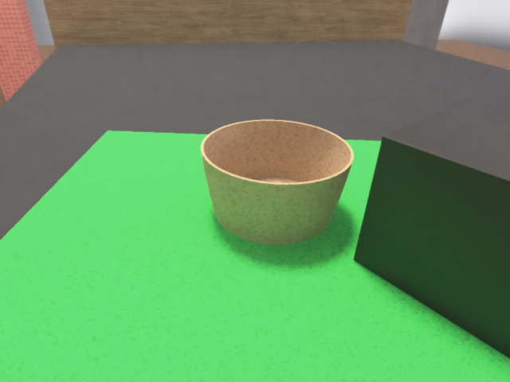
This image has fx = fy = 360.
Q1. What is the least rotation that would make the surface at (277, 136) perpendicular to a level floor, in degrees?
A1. 7

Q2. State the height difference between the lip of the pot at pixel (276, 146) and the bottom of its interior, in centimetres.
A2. 5

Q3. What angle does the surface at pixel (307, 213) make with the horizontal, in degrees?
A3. 81

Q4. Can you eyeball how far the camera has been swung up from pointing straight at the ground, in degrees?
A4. 58

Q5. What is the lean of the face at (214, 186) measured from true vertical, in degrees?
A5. 8

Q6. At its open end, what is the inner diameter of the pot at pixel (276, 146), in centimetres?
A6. 11

